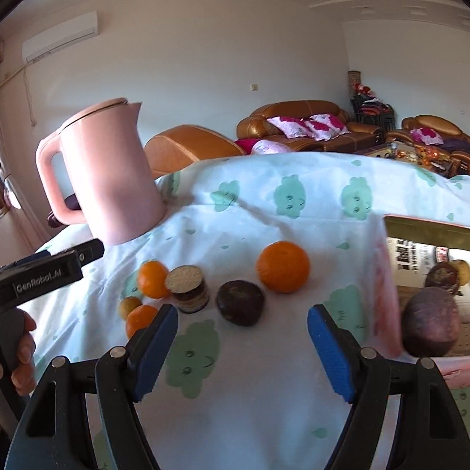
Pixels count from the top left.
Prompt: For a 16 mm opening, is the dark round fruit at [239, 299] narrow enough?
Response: No

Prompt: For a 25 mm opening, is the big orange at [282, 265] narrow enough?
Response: No

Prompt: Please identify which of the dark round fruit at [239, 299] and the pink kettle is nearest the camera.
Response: The dark round fruit

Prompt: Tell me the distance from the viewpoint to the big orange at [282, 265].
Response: Around 177 mm

